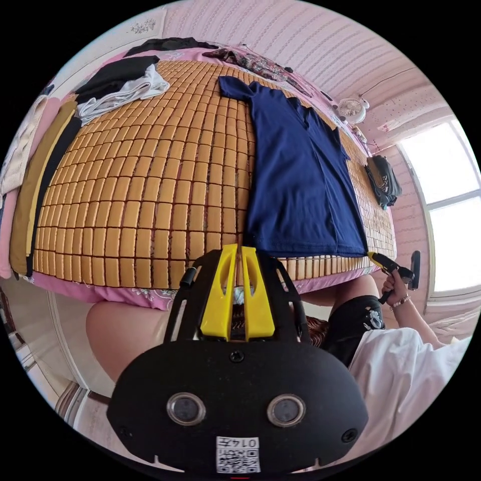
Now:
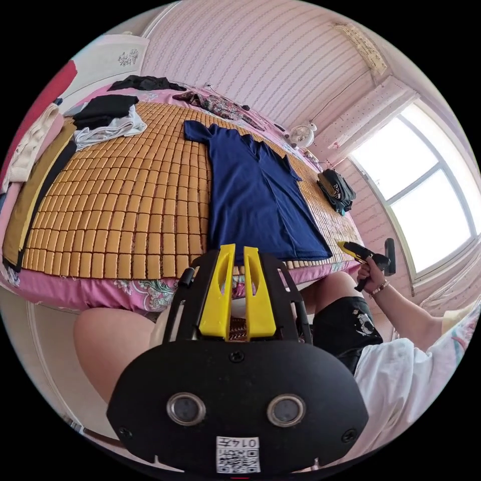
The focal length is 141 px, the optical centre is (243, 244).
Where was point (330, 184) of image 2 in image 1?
[380, 173]
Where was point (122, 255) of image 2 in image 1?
[139, 259]
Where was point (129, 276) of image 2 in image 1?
[149, 285]
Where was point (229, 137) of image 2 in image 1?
[273, 98]
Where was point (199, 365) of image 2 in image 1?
on the gripper
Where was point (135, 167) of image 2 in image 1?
[153, 137]
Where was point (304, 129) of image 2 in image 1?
[355, 103]
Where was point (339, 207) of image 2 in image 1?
[383, 201]
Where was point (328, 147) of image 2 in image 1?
[377, 128]
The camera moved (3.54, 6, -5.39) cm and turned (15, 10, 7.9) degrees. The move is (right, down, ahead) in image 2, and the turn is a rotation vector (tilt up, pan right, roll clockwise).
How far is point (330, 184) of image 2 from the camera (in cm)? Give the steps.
In image 1: (380, 173)
Lens distortion: too large to triangulate
Depth by eye ≈ 76.9 cm
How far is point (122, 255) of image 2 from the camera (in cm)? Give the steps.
In image 1: (139, 259)
Lens distortion: too large to triangulate
Depth by eye ≈ 17.2 cm
